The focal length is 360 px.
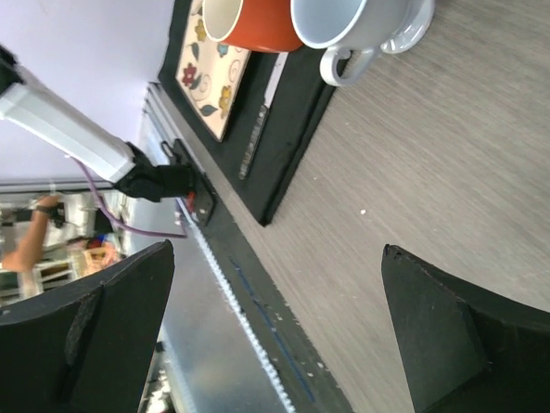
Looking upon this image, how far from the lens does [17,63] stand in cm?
45.3

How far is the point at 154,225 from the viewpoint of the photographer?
3.000 feet

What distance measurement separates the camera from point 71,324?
8.0 cm

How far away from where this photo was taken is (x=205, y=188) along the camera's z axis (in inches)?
25.71

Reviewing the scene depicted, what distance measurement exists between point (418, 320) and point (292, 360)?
1.412 ft

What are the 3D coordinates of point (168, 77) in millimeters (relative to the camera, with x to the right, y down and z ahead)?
(-215, -260, 735)

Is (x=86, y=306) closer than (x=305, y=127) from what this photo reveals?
Yes

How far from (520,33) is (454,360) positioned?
0.27m

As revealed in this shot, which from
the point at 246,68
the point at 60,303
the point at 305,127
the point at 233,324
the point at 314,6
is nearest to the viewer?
the point at 60,303

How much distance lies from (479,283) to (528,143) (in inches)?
4.52

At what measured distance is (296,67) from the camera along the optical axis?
0.44 metres

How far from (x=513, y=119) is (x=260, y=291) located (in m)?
0.40

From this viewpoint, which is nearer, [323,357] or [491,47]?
[491,47]

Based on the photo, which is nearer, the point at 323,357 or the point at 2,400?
the point at 2,400

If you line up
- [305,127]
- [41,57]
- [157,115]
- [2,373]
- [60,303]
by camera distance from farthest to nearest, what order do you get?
[157,115]
[41,57]
[305,127]
[60,303]
[2,373]

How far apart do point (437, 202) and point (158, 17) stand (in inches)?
27.74

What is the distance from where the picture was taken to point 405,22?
0.30 m

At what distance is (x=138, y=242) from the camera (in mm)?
1035

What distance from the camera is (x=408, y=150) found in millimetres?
333

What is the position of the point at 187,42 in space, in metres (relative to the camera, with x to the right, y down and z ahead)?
(-0.155, -0.291, 0.645)

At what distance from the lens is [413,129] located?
0.33 meters

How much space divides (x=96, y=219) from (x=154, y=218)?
2.499ft

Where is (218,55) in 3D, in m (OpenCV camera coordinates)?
(-0.088, -0.234, 0.564)
